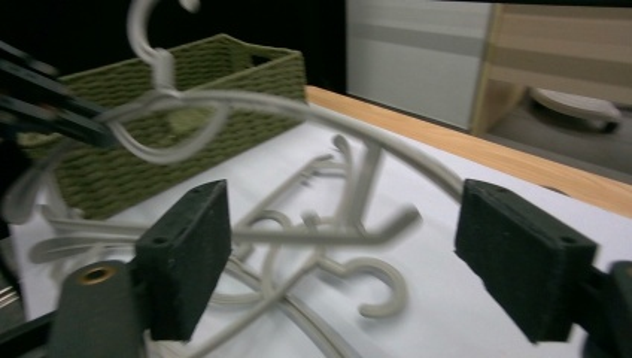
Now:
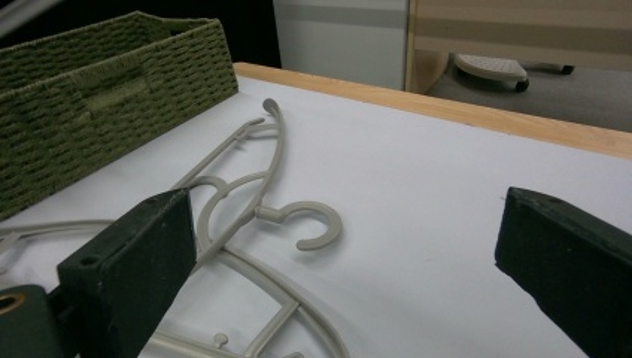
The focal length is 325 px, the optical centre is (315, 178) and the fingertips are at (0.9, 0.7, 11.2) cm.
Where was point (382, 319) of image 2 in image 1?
out of view
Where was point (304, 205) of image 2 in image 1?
[369, 262]
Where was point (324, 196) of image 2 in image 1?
[390, 256]
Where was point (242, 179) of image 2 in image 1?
[307, 221]
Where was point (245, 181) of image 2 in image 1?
[310, 223]
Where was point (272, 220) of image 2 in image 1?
[334, 273]
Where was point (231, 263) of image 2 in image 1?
[291, 314]
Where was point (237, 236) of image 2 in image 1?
[299, 286]
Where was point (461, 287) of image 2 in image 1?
out of view
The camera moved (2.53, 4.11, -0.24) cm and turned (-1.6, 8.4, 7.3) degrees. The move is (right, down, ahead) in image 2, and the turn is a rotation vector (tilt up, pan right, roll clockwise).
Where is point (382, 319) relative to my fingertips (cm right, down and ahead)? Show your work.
Same point in image 1: out of view, so can't triangulate
Depth by eye ≈ 23.2 cm
Right of the camera = (x - centre x) · depth / focal length = (382 - 315) · 23.2 / 325 = 4.8 cm
Down from the camera = (y - centre y) · depth / focal length = (319 - 178) · 23.2 / 325 = 10.1 cm
Offset = (right, down, depth) - fingertips = (4.8, 10.1, 23.2) - (0.9, 0.7, 11.2) = (3.9, 9.4, 12.0) cm
Between the fingers? no
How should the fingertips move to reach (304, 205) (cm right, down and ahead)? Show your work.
Same point in image 1: (369, 262)
Lens distortion: small
With the camera's turn undone = (369, 262) rotated by (1.6, -8.4, -7.3) degrees = (330, 247)
Disparity in y = 247 - 205 = 42 px
Pixels from centre = 247 - 178 = 69 px
Depth = (focal length · move down - pixels from centre · move ahead) / disparity = (325 · 4.11 - 69 · (-0.24)) / 42 = (1335.75 - (-16.56)) / 42 = 1352.31 / 42 = 32.2 cm
Right of the camera = (x - centre x) · depth / focal length = (304 - 315) · 32.2 / 325 = -1.1 cm
Down from the camera = (y - centre y) · depth / focal length = (205 - 178) · 32.2 / 325 = 2.7 cm
Offset = (right, down, depth) - fingertips = (-1.1, 2.7, 32.2) - (0.9, 0.7, 11.2) = (-2.0, 2.0, 21.0) cm
Between the fingers? no
